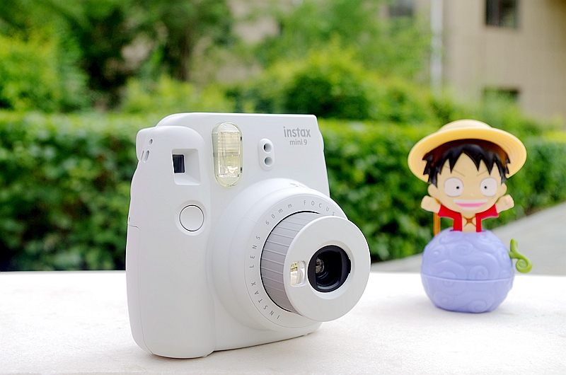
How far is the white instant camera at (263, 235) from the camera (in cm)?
32.6
